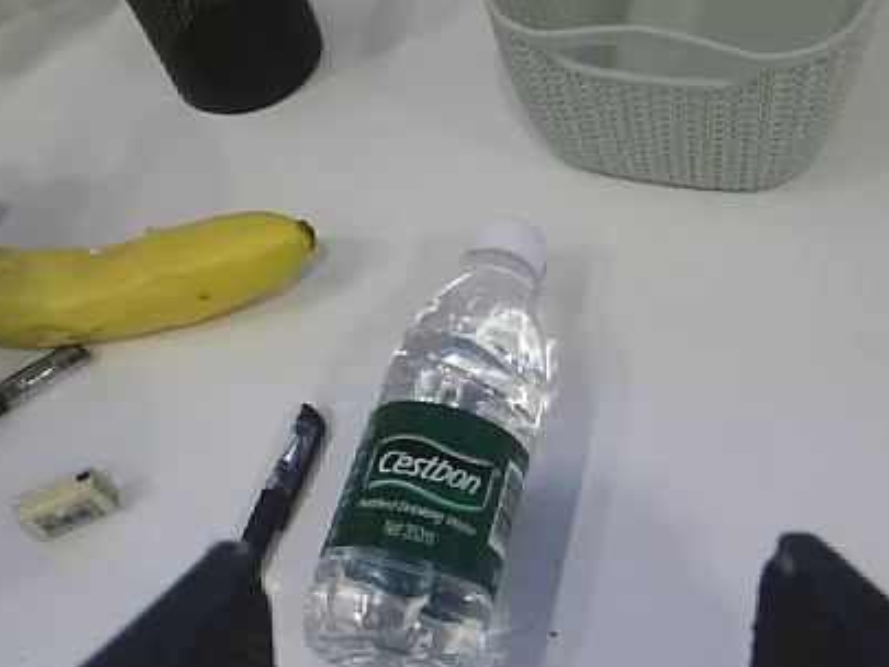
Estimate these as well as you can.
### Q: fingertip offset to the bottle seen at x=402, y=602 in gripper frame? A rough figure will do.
Left: 3cm, then down: 14cm, then forward: 17cm.

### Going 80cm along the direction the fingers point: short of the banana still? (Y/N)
N.

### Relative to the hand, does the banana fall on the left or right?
Left.

